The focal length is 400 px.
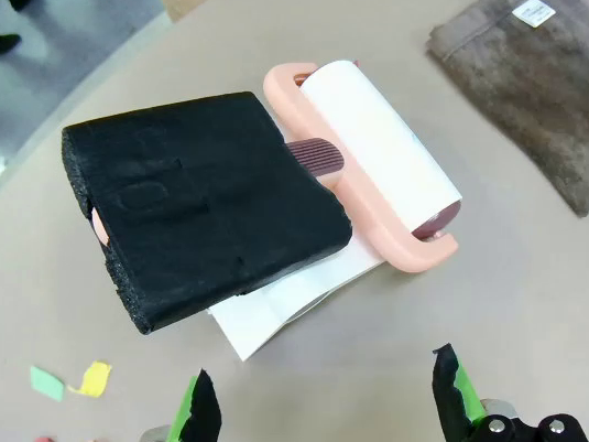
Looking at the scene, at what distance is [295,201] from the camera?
151 mm

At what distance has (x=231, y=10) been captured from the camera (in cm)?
29.9

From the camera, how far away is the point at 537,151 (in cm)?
22.7

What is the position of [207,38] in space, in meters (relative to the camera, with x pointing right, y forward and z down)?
(-0.069, 0.297, -0.149)

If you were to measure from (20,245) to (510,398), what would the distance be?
38.9 cm

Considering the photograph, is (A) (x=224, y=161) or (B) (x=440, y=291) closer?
(A) (x=224, y=161)

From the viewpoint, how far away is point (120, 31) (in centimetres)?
135.8

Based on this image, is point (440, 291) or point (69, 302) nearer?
point (440, 291)

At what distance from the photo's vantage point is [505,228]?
228mm

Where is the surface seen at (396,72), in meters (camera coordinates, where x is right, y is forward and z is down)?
(0.072, 0.262, -0.105)

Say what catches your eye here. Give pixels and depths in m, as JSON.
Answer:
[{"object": "pink lint roller", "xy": [374, 148], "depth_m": 0.197}, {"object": "black foam block", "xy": [204, 206], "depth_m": 0.132}]

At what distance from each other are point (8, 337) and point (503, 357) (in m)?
0.381

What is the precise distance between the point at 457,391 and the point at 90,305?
25.7cm

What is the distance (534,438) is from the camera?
74mm

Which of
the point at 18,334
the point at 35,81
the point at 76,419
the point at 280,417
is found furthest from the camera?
the point at 35,81

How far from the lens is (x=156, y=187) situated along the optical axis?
128 mm

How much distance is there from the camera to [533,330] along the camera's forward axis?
0.692 ft

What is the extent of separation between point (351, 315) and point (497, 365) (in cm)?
9.7
